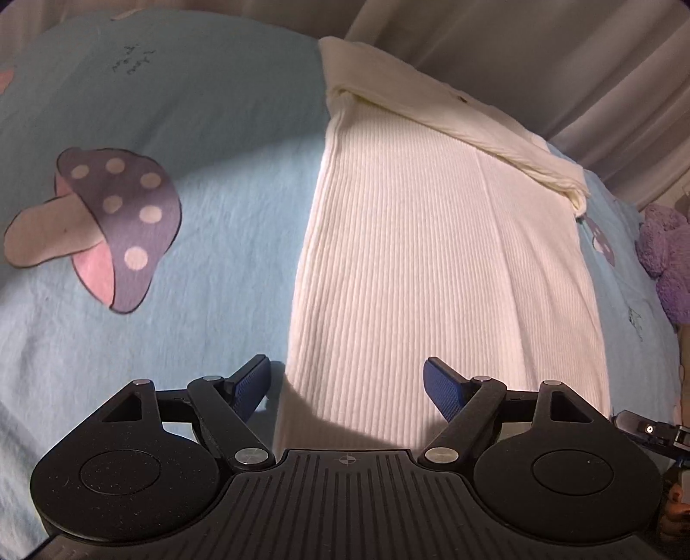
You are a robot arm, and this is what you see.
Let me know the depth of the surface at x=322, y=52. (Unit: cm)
31.3
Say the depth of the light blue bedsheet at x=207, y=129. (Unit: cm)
21.3
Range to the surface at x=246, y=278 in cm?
17.4
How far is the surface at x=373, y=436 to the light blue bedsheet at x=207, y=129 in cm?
24.2
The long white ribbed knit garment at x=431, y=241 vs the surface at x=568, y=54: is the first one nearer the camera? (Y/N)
Y
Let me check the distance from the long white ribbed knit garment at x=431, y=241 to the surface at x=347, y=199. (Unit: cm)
6.9
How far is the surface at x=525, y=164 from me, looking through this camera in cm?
35.4
